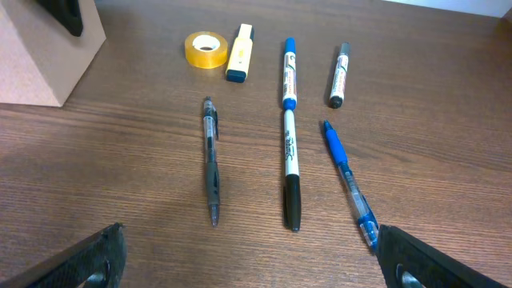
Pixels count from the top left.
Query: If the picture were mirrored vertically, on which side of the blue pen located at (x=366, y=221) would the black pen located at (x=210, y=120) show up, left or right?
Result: left
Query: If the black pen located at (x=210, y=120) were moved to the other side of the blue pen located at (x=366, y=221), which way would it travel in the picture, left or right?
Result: right
